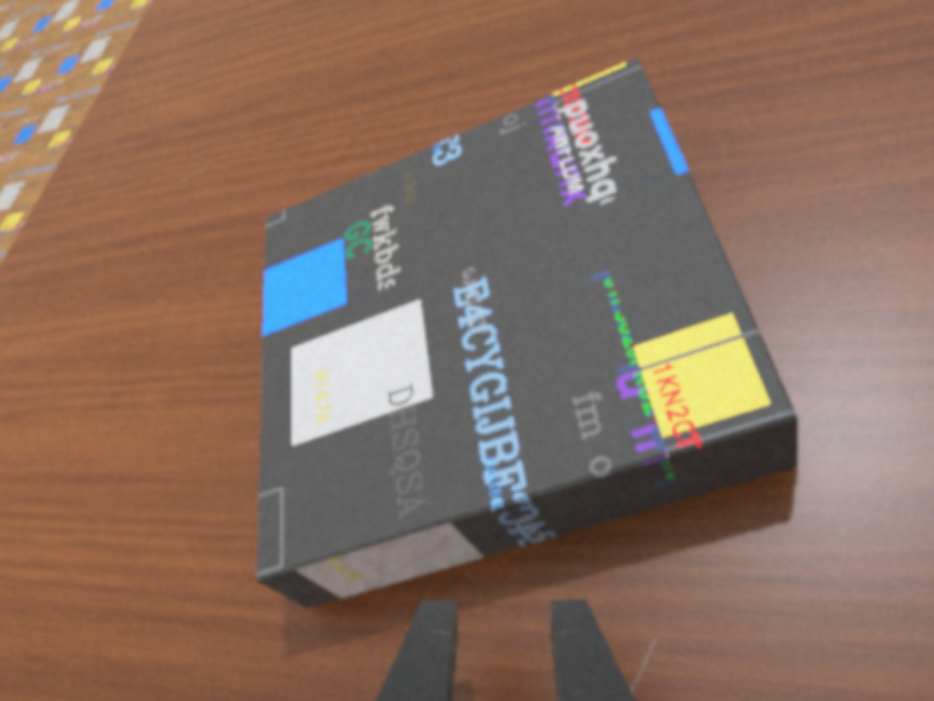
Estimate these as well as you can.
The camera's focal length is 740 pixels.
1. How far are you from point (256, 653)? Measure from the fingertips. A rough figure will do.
About 7 cm from point (256, 653).
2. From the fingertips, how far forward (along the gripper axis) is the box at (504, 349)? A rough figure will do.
The box at (504, 349): 4 cm.
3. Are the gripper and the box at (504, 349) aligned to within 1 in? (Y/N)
N
